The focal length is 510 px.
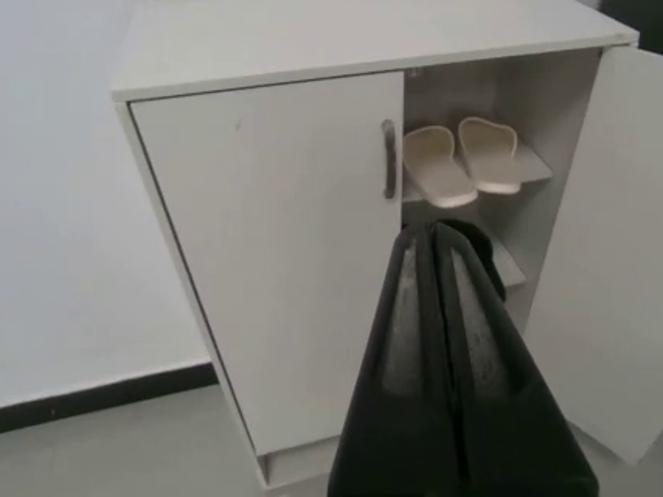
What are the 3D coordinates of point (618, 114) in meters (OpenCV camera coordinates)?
(0.276, -0.130, 0.468)

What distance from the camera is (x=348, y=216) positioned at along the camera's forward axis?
495mm

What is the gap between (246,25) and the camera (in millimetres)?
474

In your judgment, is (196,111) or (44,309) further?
(44,309)

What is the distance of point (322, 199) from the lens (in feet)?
1.556

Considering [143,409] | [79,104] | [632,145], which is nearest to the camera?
[632,145]

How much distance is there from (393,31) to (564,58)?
0.212 meters

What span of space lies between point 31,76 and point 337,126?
1.257 ft

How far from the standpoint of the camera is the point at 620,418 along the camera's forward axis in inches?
25.32

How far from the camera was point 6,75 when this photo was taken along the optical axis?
23.61 inches

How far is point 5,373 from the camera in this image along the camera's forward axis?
2.871ft

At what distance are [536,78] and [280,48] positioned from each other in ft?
1.116

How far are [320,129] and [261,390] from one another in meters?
0.351

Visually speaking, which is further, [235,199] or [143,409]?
[143,409]

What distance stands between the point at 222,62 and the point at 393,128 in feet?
0.478

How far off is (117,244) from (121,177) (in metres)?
0.112

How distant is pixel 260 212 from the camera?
1.531 feet

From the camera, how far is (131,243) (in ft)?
2.496

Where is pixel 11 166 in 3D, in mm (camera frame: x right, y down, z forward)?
(-382, -97, 663)

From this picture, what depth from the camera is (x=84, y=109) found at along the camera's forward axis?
63.2 cm

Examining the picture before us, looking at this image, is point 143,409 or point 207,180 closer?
point 207,180

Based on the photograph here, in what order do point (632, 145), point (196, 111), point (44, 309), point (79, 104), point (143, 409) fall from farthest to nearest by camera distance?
point (143, 409), point (44, 309), point (79, 104), point (632, 145), point (196, 111)

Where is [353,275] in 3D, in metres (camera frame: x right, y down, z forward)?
(0.024, 0.029, 0.547)
